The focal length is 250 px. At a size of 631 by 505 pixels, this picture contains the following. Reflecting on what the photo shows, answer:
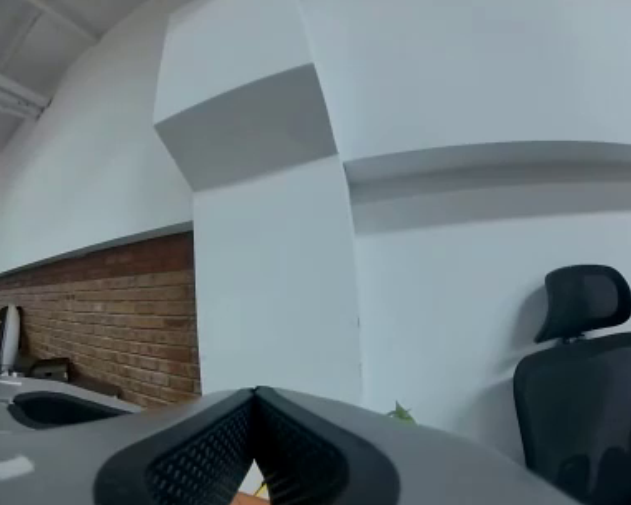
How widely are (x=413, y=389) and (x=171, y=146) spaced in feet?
2.986

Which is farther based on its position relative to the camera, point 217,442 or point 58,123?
point 58,123

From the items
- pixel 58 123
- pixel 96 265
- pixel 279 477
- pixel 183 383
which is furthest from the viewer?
pixel 58 123

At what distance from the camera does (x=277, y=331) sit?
542mm

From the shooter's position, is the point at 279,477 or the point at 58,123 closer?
the point at 279,477

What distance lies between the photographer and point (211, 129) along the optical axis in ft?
1.691

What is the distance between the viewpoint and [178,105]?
483 millimetres

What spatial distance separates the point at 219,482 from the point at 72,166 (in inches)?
62.09

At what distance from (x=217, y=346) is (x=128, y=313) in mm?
636

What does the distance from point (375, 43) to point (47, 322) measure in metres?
2.207

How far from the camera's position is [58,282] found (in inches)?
39.42

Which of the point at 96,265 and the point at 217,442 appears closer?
the point at 217,442

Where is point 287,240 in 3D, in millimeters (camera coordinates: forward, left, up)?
(561, 63, 27)

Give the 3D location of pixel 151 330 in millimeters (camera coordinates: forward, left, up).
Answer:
(833, 651, -317)

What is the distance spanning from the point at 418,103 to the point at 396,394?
29.49 inches

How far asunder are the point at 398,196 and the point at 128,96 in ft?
4.001

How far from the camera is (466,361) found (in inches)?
24.23

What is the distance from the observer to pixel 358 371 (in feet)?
1.629

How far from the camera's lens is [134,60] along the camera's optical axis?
2.906 ft

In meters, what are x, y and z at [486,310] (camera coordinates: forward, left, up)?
(0.624, -0.464, -0.147)

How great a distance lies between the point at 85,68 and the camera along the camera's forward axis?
1.041 metres

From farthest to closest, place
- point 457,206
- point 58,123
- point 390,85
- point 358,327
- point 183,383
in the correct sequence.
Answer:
point 58,123, point 183,383, point 457,206, point 390,85, point 358,327

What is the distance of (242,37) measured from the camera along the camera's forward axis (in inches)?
18.65
